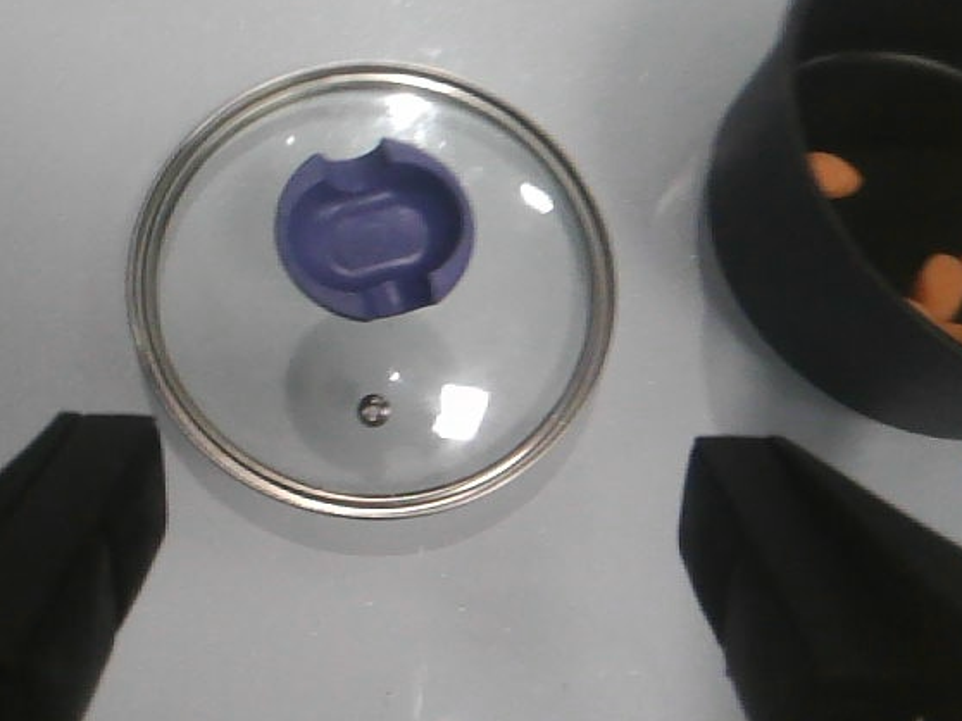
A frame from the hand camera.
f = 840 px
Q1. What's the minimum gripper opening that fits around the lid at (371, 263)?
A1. 170 millimetres

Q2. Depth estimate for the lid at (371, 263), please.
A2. 258 millimetres

